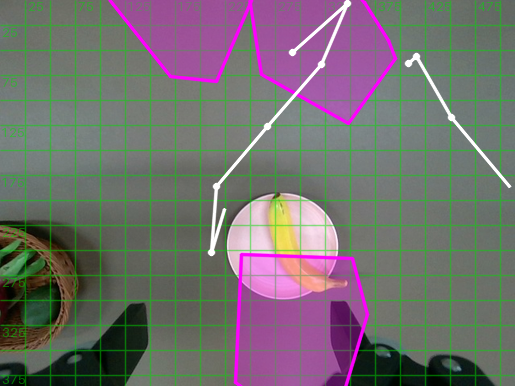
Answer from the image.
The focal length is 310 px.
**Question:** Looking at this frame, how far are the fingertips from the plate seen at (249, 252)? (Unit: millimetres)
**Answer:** 412 mm

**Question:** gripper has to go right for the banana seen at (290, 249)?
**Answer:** yes

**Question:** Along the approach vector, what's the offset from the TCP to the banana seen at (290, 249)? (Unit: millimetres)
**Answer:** 363 mm

